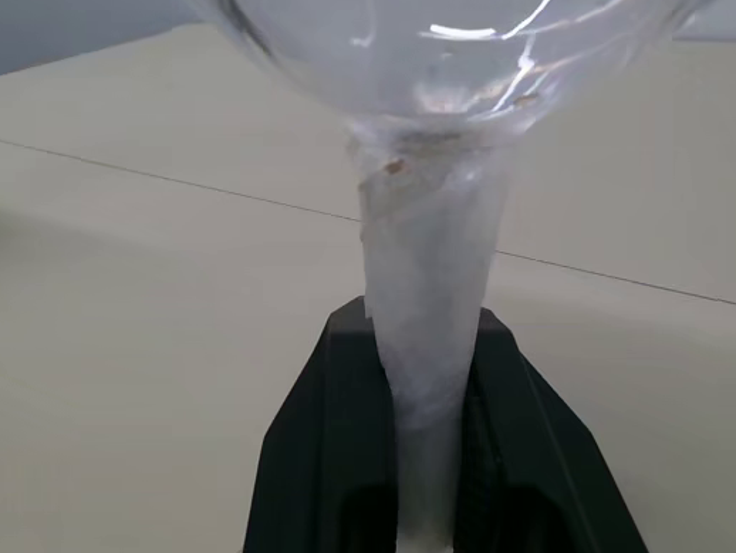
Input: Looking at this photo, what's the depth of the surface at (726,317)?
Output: 175 mm.
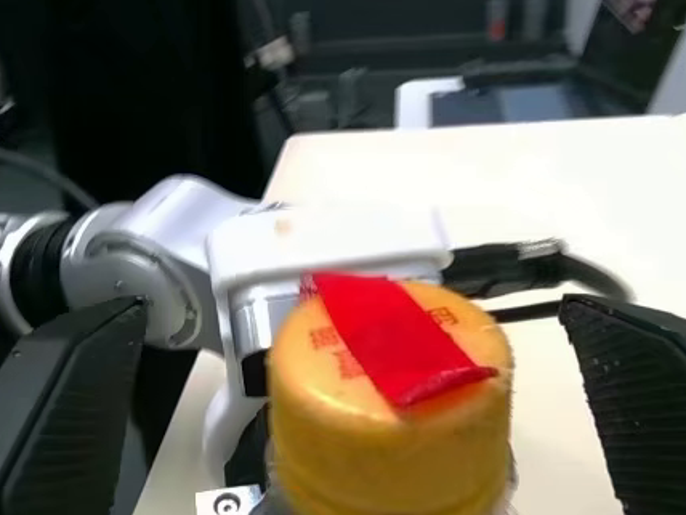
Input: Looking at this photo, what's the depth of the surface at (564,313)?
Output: 108 mm.
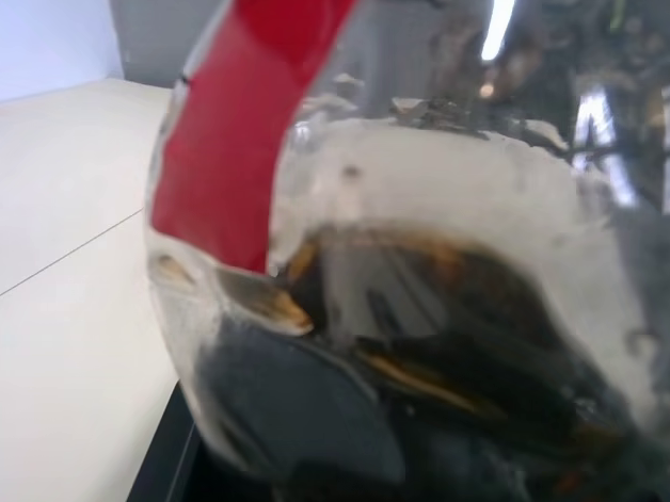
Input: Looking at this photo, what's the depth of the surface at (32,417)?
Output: 192 mm.
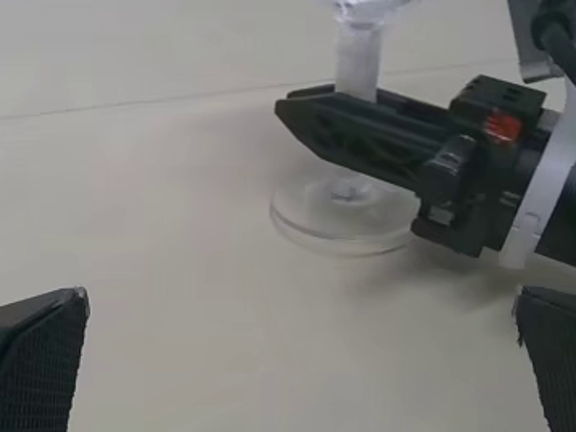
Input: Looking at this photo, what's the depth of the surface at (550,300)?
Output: 95 mm.
